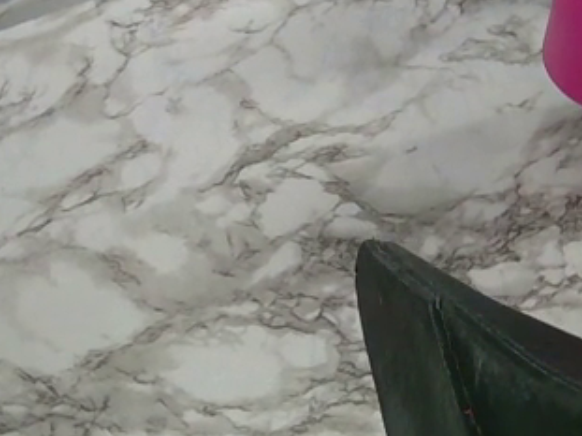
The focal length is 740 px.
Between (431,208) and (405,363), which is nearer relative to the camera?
(405,363)

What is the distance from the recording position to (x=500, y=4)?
1.885ft

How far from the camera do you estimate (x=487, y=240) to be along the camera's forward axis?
0.510 m

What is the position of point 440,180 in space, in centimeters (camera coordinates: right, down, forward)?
(10.2, -2.7, 53.0)

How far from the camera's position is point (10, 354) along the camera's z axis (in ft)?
1.730

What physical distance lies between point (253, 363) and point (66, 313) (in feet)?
0.479

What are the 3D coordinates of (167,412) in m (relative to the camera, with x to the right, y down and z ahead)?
(-0.084, 0.131, 0.497)

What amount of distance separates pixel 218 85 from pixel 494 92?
0.208 metres

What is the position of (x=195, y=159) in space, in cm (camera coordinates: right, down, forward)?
(-7.5, -4.5, 56.4)

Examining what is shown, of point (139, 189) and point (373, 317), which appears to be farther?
point (139, 189)

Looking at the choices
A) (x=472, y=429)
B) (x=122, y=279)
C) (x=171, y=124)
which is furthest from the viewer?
(x=171, y=124)

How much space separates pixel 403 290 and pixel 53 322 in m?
0.453

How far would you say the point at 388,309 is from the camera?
0.447 ft

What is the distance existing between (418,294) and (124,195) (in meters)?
0.468

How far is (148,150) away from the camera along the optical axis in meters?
0.573

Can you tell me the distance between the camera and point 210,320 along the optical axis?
515mm

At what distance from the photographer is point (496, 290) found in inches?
19.58

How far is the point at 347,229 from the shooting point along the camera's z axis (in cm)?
52.6

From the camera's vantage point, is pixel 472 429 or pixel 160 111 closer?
pixel 472 429

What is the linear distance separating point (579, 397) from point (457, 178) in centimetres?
46.1

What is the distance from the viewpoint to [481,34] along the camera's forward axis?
1.862 feet

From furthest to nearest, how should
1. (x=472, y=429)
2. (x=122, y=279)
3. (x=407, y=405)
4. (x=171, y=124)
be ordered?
1. (x=171, y=124)
2. (x=122, y=279)
3. (x=407, y=405)
4. (x=472, y=429)

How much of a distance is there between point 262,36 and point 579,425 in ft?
1.803
